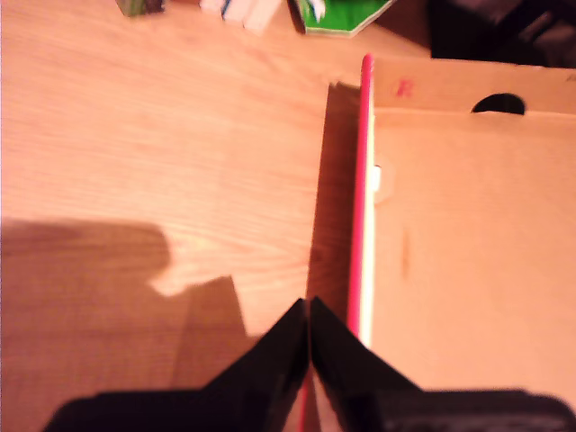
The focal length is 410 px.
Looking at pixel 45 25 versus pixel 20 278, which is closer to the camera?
pixel 20 278

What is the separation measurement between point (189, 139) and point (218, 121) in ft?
0.080

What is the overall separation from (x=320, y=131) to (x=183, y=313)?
161mm

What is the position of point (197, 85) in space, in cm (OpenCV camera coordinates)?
(-6.5, -9.0, 26.5)

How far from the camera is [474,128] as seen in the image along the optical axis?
321mm

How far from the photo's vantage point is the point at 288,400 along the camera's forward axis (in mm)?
92

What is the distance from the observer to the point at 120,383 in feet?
0.638

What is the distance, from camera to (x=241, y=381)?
0.083 meters

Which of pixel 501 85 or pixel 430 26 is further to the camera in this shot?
pixel 430 26

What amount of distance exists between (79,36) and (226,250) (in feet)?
0.502

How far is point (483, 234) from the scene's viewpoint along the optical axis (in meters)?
0.279

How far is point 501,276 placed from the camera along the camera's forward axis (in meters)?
0.265

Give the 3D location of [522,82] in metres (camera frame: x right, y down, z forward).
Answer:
(0.164, -0.104, 0.299)

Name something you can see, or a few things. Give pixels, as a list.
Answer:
- lid (364,193)

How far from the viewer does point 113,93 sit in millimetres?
238

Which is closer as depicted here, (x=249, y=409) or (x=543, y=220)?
(x=249, y=409)

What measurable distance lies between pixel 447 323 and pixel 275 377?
194 millimetres

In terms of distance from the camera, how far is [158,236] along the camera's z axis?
0.733 ft
